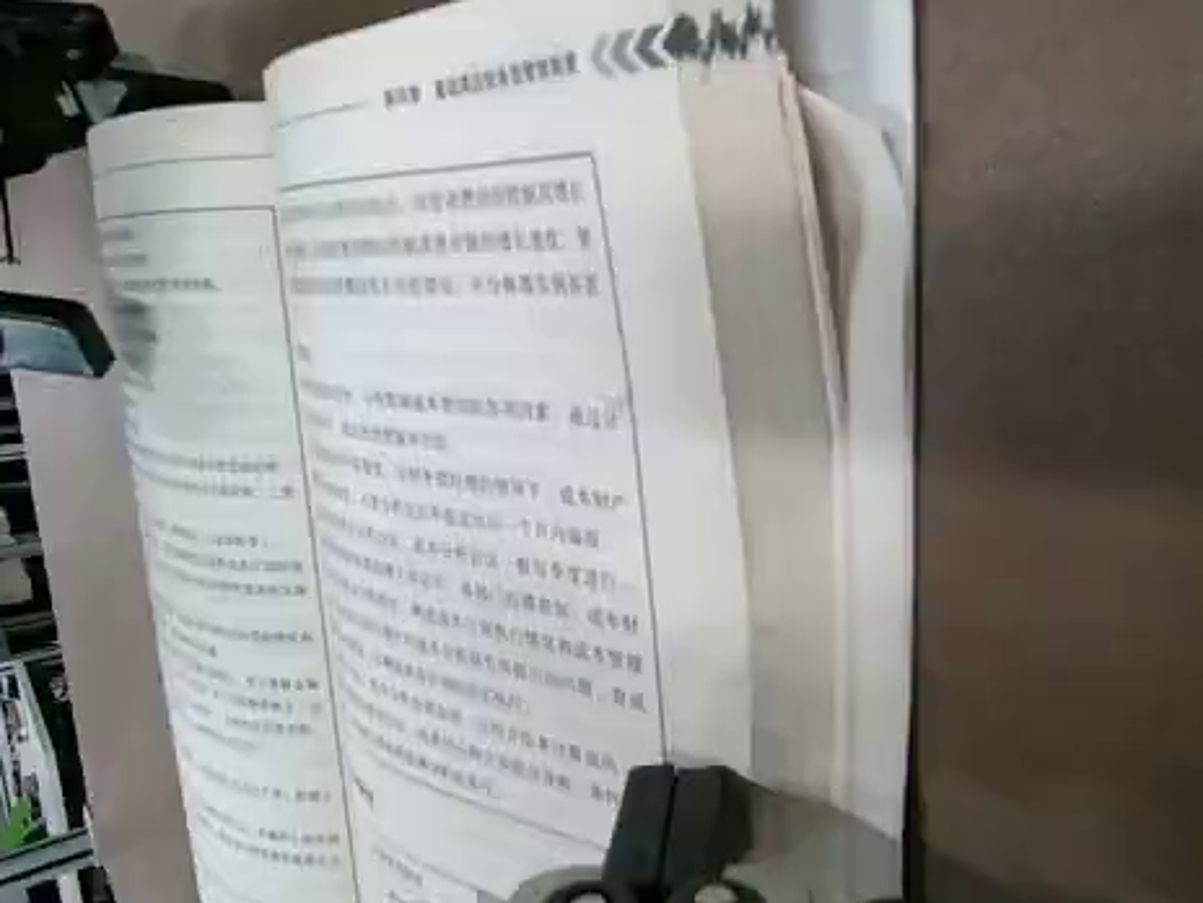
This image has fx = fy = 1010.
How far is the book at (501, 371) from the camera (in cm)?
16.8
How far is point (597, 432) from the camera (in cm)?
15.0
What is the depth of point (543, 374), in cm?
15.5
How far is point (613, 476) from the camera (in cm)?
15.0
